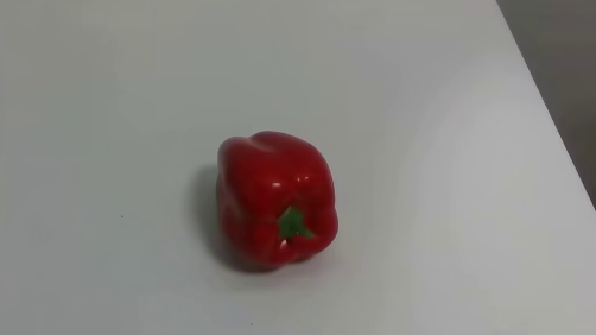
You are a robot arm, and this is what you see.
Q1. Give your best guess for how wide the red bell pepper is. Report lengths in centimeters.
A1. Approximately 7.3 cm.

